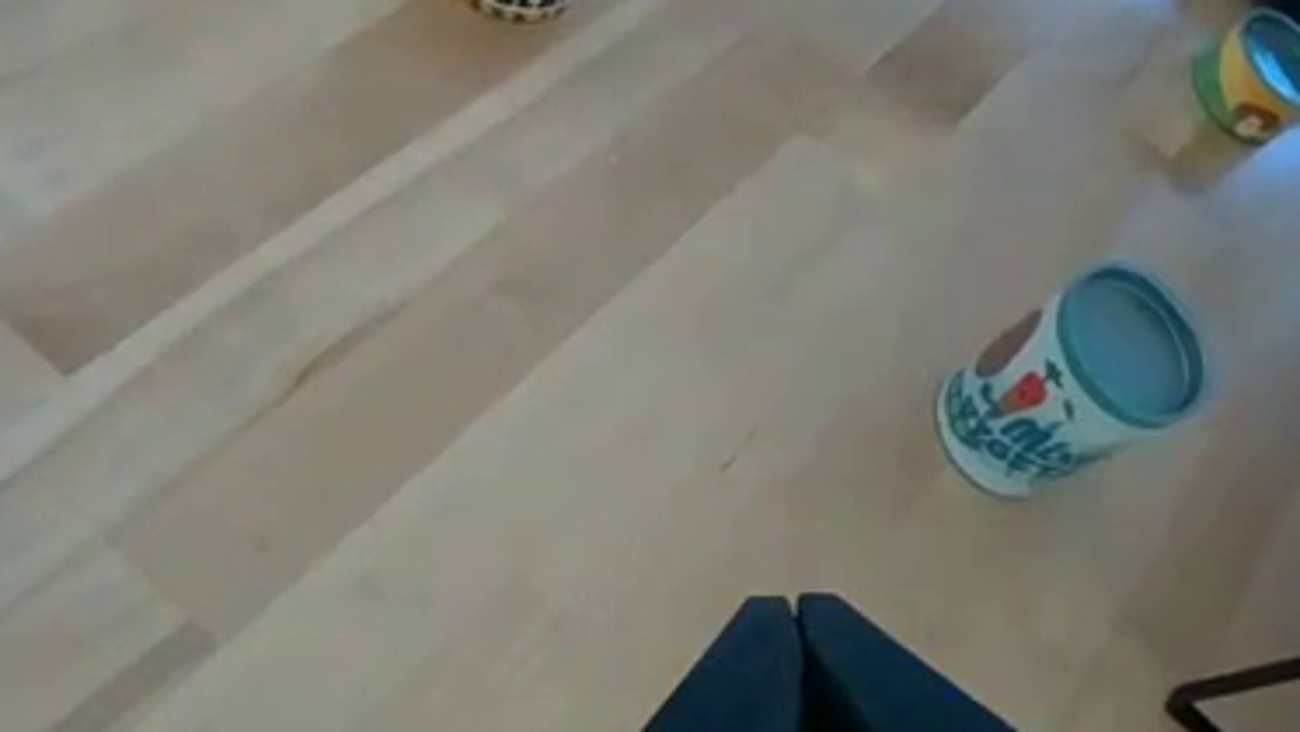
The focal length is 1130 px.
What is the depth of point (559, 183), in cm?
44.2
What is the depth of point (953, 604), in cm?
43.9
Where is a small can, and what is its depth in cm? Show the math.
Pixel: (1089, 378)
Endpoints: (945, 441), (1191, 318)
Size in the image = sqrt((1191 - 945)^2 + (441 - 318)^2) = 275 px
Real size ≈ 10.3 cm
Distance = focal length * real size / size in the image = 1130 * 10.3 / 275 = 42.3 cm
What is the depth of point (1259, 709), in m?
0.475
